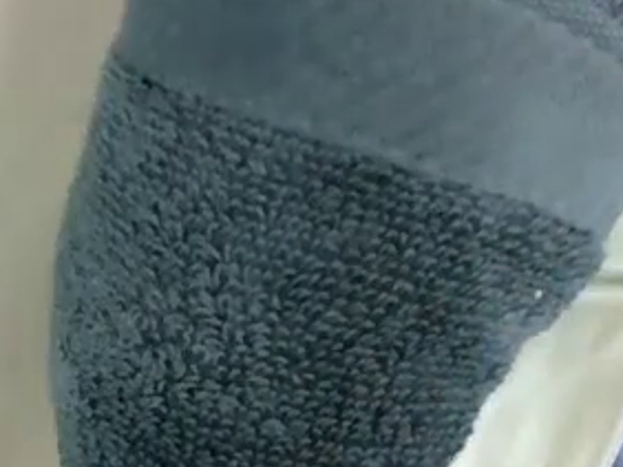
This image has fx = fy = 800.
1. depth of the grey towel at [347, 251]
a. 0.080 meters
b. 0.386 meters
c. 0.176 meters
a. 0.080 meters
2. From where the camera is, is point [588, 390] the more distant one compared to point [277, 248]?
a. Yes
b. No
a. Yes
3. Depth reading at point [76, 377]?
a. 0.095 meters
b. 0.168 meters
a. 0.095 meters
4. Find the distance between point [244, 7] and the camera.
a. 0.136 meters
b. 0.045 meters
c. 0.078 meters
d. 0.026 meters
c. 0.078 meters
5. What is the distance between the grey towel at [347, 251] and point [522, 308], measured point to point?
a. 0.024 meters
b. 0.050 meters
a. 0.024 meters
